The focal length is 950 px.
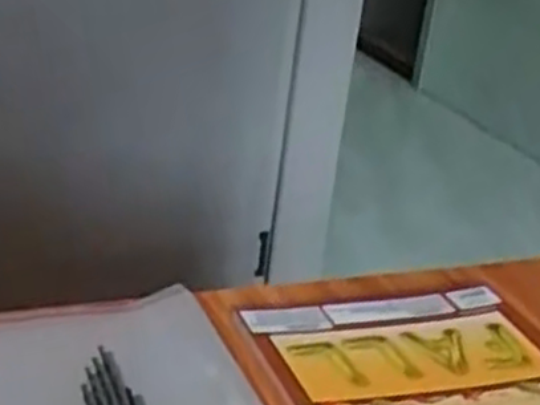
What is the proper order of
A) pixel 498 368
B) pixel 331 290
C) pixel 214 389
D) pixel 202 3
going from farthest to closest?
pixel 202 3 → pixel 331 290 → pixel 498 368 → pixel 214 389

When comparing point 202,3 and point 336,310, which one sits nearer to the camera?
point 336,310

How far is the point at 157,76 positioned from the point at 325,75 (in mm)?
310

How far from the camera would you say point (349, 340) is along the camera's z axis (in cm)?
60.5

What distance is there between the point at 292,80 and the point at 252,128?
0.428ft

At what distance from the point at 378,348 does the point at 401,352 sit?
0.015 metres

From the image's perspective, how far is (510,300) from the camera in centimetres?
67.4

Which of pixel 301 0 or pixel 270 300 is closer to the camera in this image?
pixel 270 300

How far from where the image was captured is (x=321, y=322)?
62.7 centimetres

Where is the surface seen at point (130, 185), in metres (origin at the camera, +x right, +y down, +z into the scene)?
(-0.264, -0.033, 1.798)

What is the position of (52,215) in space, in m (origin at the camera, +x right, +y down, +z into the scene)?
(-0.423, 0.025, 1.833)

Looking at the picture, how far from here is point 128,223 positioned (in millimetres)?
1867

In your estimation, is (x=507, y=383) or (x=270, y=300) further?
(x=270, y=300)

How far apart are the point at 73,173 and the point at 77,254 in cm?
21.7

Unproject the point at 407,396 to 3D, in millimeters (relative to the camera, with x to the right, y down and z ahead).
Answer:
(81, 114, 565)

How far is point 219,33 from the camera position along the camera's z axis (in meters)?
1.570

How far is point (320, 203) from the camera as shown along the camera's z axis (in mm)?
1926

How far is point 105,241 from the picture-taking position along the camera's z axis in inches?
74.34

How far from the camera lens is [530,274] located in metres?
0.743

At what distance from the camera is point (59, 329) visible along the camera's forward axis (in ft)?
1.915

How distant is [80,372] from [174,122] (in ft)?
3.890

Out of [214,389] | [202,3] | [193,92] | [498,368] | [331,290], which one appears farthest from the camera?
[193,92]

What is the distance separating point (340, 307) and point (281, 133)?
1.172 m
